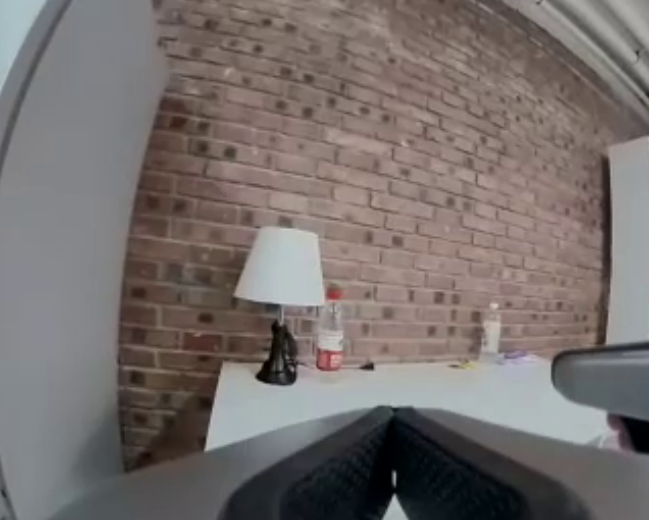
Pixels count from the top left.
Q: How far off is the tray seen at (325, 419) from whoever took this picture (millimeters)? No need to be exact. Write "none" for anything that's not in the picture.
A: none
